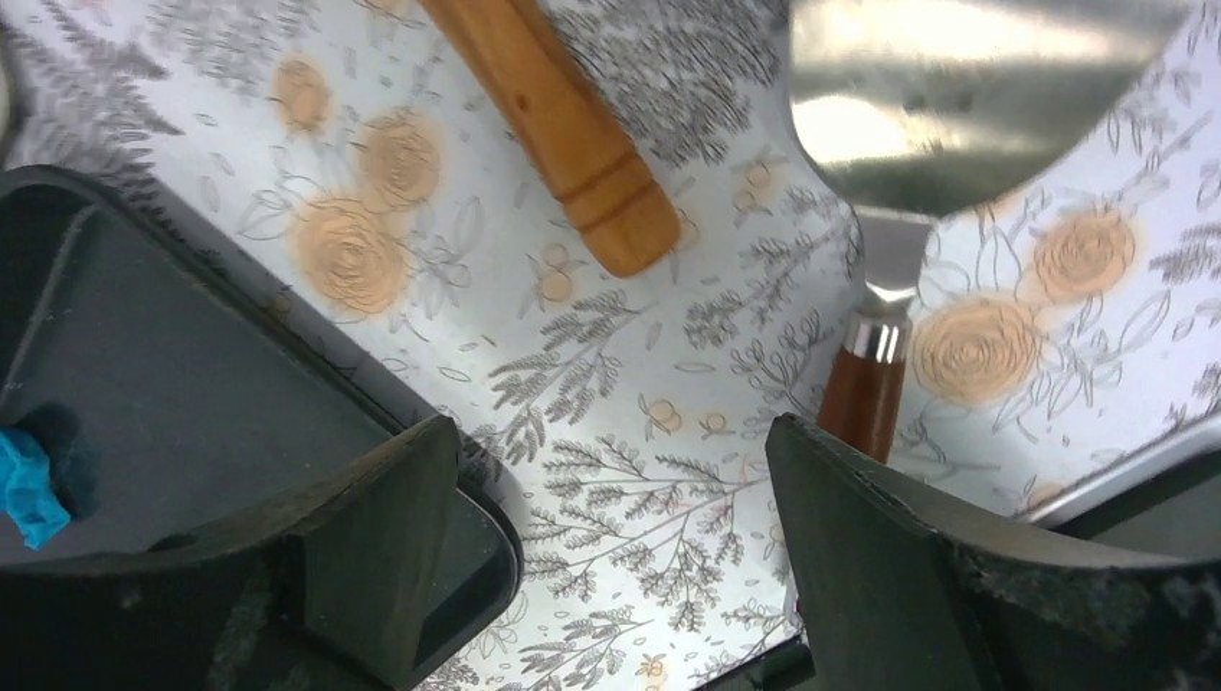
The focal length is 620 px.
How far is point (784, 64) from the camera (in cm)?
18.3
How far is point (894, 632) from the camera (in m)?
0.083
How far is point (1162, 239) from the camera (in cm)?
18.4
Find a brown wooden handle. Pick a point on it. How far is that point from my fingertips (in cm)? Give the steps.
Where the fingertips would meet: at (613, 429), depth ≈ 14.9 cm
Brown wooden handle: at (858, 416), depth ≈ 19.7 cm
Ahead = object depth − fingertip depth = 19.7 − 14.9 = 4.8 cm
Right of the fingertips ≈ 7.8 cm
Down from the fingertips ≈ 0.2 cm
Straight-line distance = √(ahead² + right² + down²) = √(4.8² + 7.8² + 0.2²) = 9.2 cm
